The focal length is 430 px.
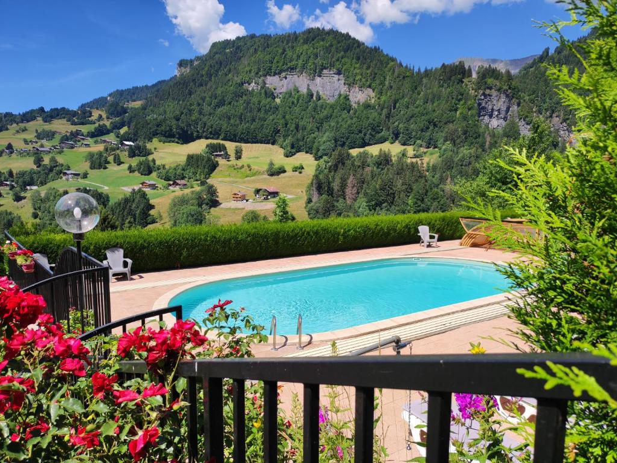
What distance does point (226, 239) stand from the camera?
1239 centimetres

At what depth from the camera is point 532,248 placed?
175 centimetres

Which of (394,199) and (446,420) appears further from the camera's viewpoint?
(394,199)

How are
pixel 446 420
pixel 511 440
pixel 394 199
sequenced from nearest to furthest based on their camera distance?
1. pixel 446 420
2. pixel 511 440
3. pixel 394 199

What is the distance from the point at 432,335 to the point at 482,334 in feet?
2.38

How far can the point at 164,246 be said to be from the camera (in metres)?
11.4

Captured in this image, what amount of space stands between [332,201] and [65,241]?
5292 cm

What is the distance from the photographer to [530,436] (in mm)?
1313

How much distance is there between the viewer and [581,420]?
3.92ft

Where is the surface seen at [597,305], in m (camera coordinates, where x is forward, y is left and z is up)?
(1.39, -0.93, -0.24)

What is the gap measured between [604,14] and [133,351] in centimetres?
226

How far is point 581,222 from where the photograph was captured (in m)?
1.59

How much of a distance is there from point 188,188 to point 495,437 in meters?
80.3

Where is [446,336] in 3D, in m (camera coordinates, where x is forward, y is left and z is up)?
(6.72, -2.14, -1.63)

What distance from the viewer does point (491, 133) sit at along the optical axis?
249ft

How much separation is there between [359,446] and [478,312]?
782 centimetres

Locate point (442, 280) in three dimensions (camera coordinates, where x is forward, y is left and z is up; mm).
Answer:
(12146, -3766, -1364)

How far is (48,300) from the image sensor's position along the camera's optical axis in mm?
4874

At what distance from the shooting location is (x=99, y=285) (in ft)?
14.2

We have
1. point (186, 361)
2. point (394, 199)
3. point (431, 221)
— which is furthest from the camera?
point (394, 199)

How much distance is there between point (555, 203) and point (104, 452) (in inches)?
73.4

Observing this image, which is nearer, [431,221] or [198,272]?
[198,272]

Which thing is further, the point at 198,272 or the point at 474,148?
the point at 474,148
